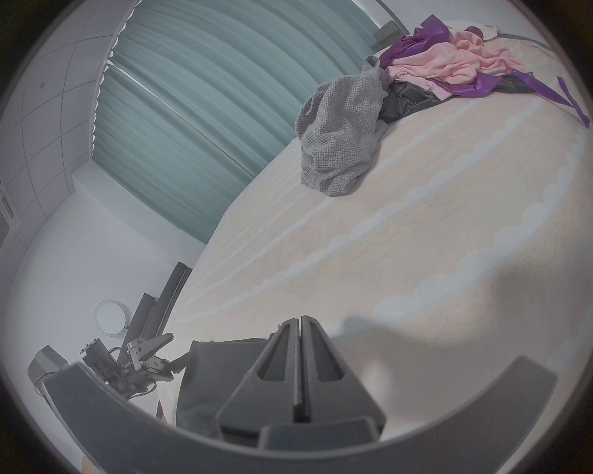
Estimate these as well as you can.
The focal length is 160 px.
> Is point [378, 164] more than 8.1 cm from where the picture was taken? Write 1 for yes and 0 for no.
1
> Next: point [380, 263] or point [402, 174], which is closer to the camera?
Point [380, 263].
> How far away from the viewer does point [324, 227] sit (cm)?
18.6 cm.
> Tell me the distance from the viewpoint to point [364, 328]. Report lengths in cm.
9.3 cm.
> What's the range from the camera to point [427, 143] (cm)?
13.0 cm.
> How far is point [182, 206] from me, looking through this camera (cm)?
186.3 cm.
